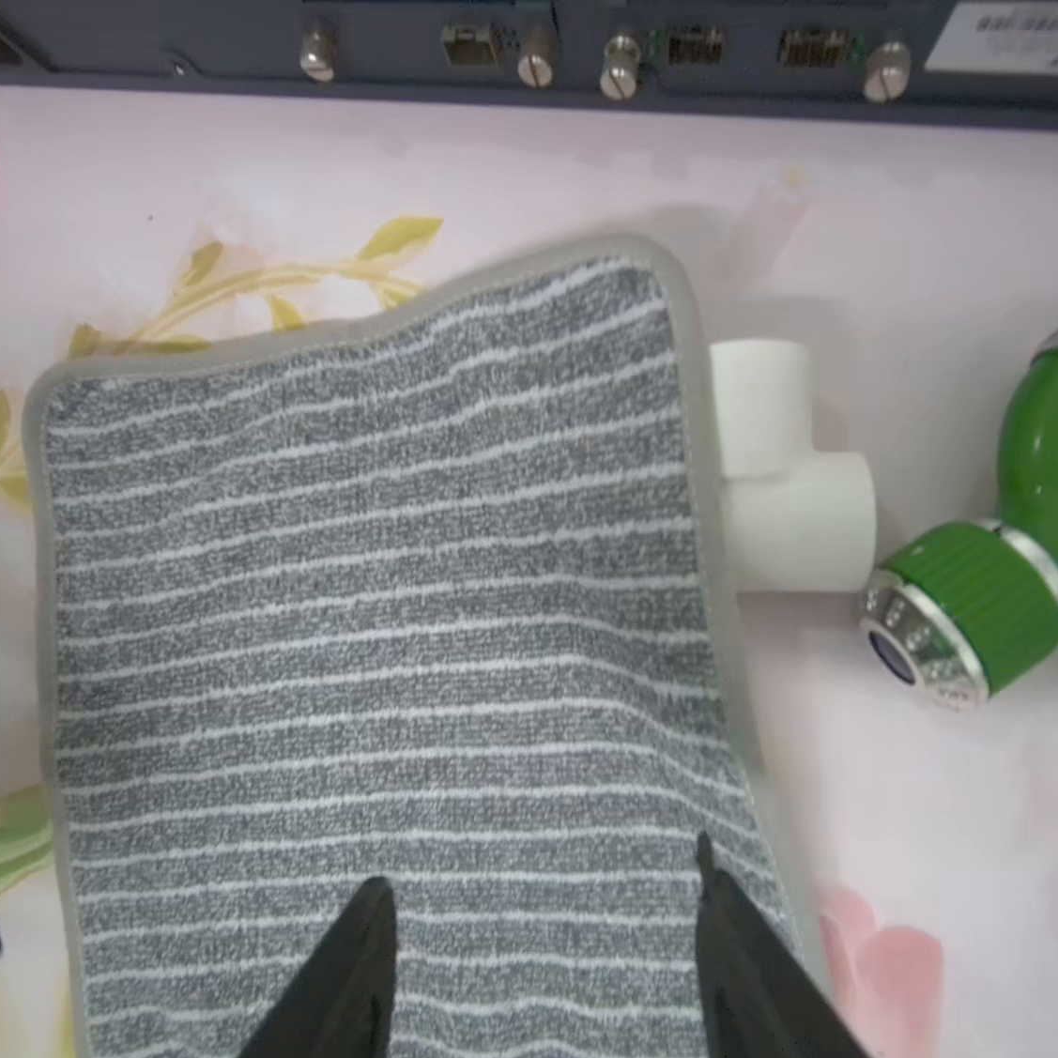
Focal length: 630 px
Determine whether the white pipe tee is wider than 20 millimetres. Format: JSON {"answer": true}
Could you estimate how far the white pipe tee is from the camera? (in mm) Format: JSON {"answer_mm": 154}
